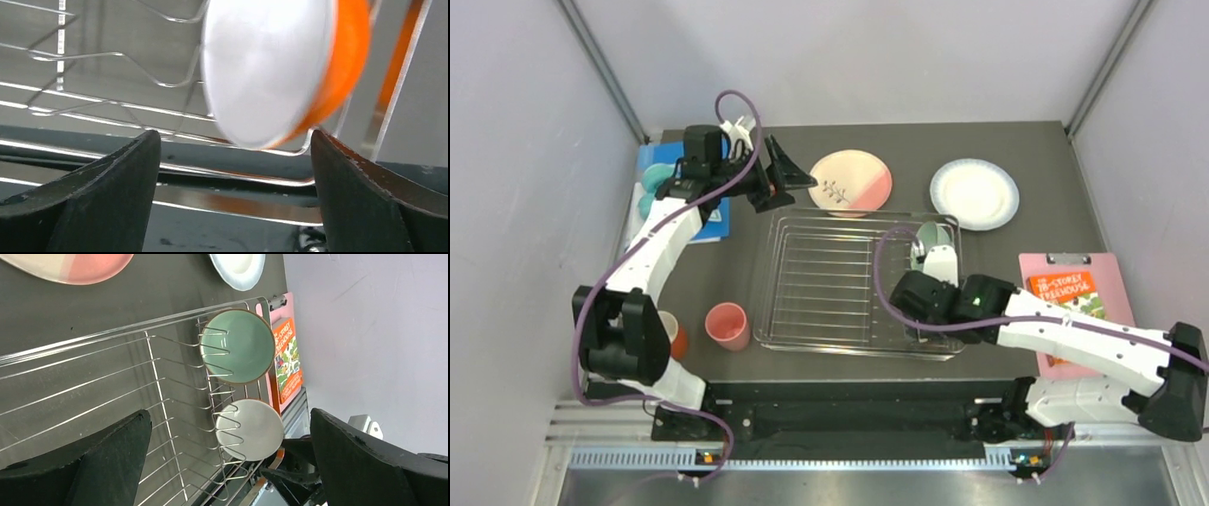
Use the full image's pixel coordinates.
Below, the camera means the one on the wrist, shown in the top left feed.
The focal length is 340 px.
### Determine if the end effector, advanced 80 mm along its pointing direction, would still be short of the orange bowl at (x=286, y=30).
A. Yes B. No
B

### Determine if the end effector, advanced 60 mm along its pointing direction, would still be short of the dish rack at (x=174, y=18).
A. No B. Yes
B

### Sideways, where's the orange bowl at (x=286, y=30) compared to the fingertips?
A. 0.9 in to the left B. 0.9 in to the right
B

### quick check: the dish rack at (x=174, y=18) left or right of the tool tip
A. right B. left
B

